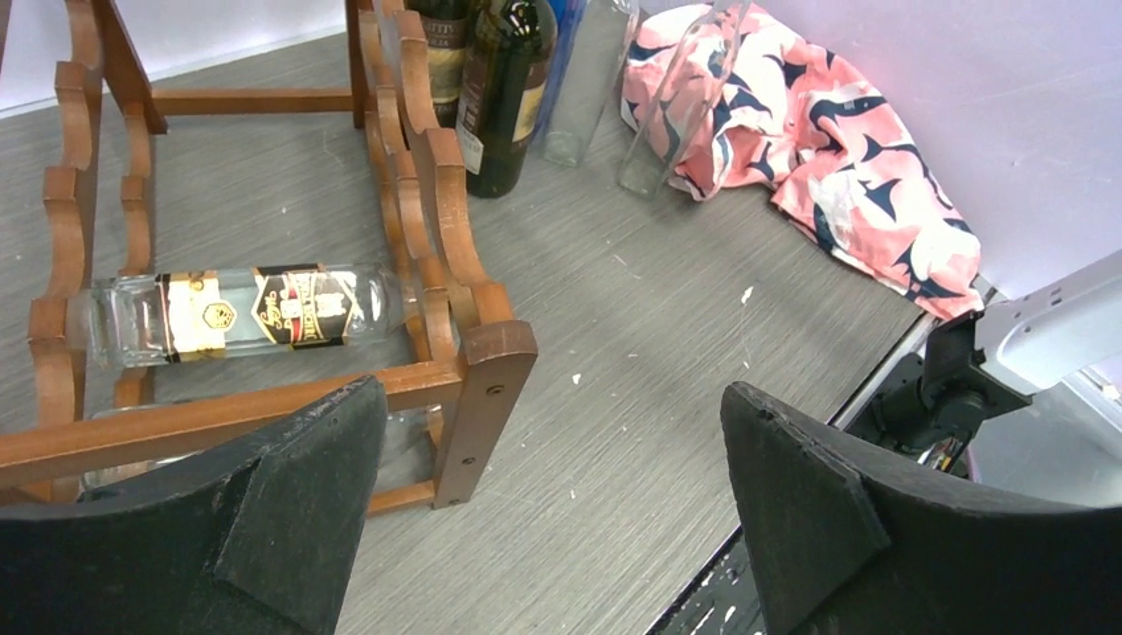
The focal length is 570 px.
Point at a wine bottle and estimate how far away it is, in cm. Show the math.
Pixel: (512, 39)
Edges: (462, 86), (539, 105)
Apparent span = √((539 - 462)² + (105 - 86)²) = 79 px
Actual span ≈ 7.0 cm
Depth = focal length · actual span / apparent span = 570 · 7.0 / 79 = 50.5 cm
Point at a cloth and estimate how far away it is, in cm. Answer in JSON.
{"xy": [805, 132], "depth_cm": 72.6}
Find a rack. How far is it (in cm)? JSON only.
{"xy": [465, 377], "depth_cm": 23.5}
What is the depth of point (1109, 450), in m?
0.653
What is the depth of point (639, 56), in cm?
72.3
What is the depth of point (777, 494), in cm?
11.0
